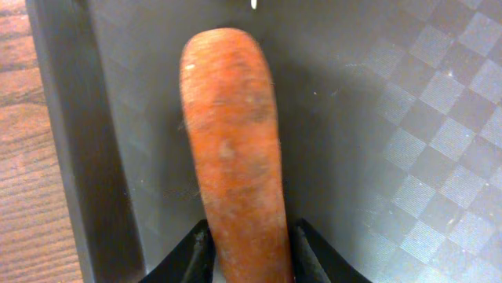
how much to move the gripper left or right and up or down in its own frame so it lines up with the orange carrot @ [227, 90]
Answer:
0.7 cm to the left; 5.2 cm up.
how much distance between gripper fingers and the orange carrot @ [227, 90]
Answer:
5.3 cm.
